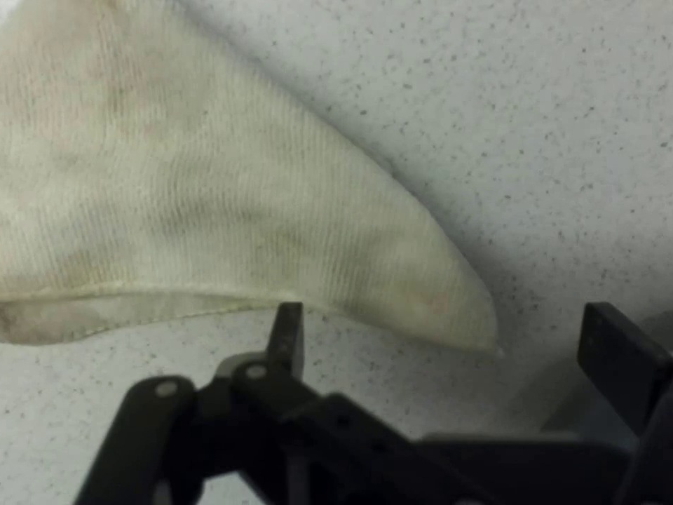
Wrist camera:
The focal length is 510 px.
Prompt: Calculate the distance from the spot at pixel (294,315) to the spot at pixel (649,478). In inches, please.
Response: approximately 3.6 inches

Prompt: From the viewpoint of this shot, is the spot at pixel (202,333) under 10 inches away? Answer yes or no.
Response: yes

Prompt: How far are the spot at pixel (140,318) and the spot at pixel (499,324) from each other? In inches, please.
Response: approximately 6.0 inches

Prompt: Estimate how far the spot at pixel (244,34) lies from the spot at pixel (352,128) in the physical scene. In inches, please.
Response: approximately 2.1 inches

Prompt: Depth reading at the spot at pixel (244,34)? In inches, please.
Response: approximately 7.5 inches

